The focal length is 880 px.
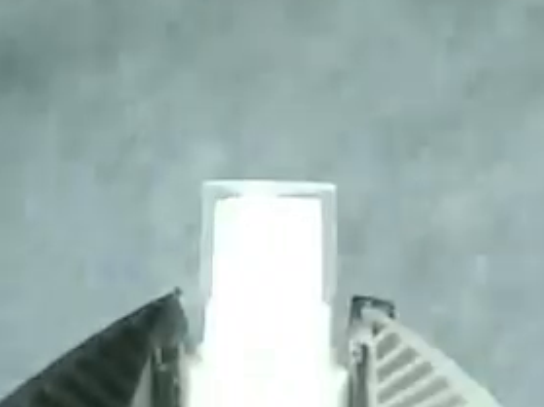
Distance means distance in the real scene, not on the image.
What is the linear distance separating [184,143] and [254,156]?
1.7 centimetres

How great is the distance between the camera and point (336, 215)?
20.4 cm

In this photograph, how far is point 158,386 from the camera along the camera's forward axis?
123 mm

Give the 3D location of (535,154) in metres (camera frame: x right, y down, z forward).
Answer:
(0.057, -0.011, 0.197)

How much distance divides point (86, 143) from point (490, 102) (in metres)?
0.092

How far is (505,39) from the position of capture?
0.631 ft

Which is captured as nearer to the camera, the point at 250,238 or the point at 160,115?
the point at 250,238

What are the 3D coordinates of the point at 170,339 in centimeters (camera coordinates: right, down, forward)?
(-1.5, 2.0, 12.7)

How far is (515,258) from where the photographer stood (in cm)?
20.2

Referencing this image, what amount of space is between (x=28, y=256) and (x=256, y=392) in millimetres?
109

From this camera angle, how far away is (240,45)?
19.8cm

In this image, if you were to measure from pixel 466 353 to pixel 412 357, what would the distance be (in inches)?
3.61

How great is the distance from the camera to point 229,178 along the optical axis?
20.4cm

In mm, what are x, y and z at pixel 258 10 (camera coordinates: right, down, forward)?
(-3, -43, 196)

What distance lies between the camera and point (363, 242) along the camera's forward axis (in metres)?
0.204

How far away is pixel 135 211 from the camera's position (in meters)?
0.208

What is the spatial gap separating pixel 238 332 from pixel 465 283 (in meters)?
0.096

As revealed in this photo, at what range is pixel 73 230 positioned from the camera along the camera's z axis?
210mm

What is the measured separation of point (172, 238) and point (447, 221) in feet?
0.208
